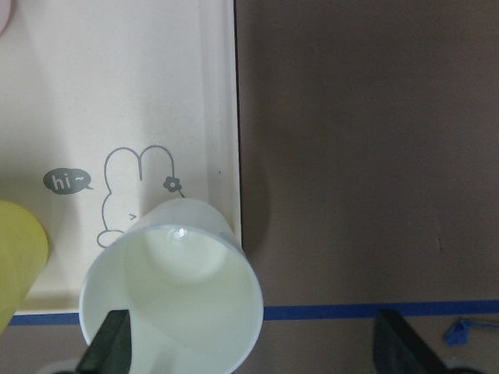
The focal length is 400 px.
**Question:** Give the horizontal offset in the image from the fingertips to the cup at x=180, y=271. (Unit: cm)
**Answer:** left: 4.1

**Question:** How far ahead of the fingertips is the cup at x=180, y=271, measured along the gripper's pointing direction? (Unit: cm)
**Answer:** 9.1

